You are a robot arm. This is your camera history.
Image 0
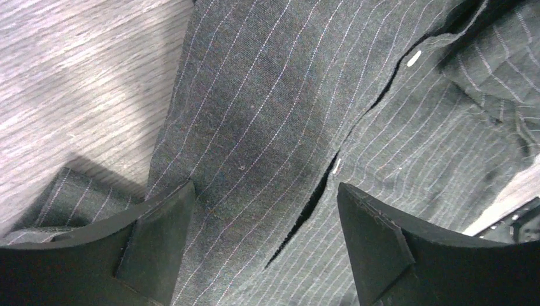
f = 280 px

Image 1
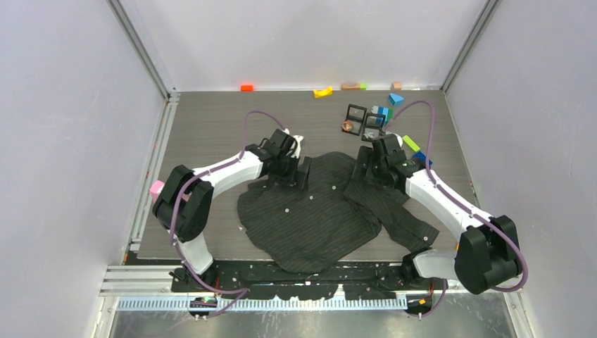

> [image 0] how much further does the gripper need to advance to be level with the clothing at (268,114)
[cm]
1.5 centimeters.
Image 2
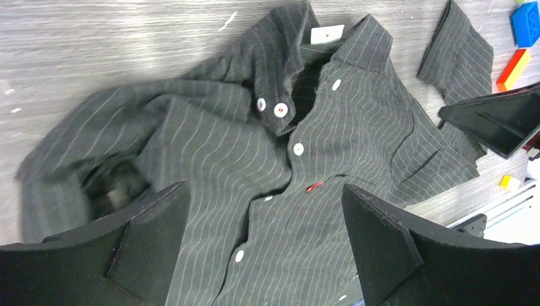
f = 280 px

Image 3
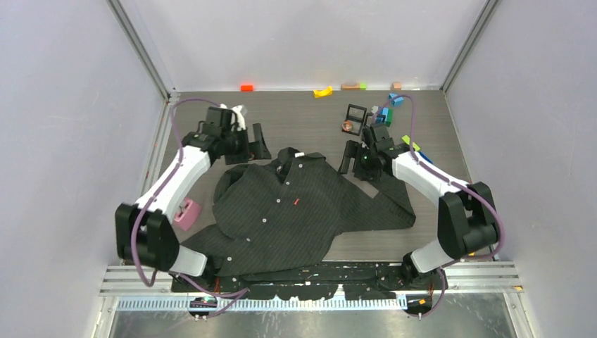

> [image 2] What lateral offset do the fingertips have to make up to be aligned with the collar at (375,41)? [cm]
11.3 centimeters right.
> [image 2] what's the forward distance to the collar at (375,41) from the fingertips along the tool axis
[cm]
18.8 centimeters.
